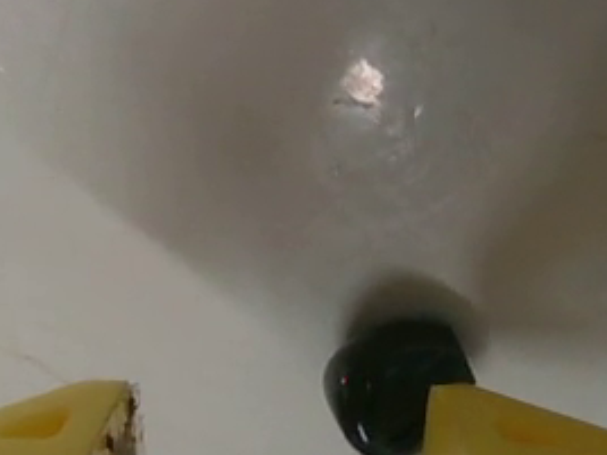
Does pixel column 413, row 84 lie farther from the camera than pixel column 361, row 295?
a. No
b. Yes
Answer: a
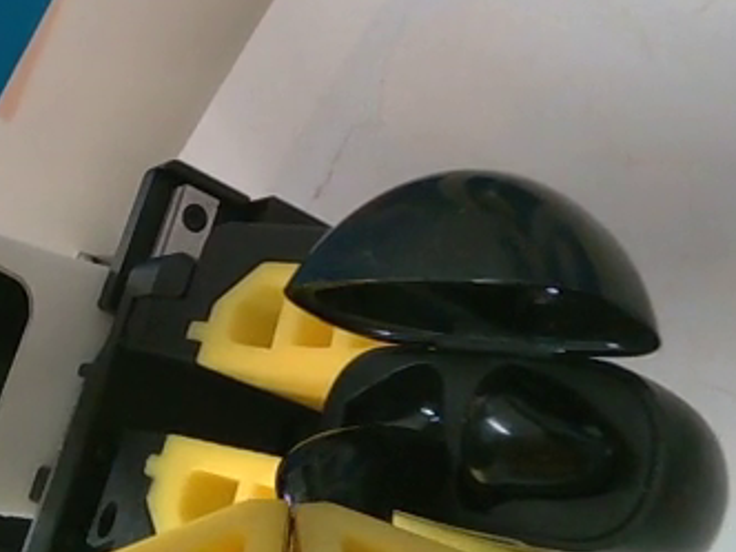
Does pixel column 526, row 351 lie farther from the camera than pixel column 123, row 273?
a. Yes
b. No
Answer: b
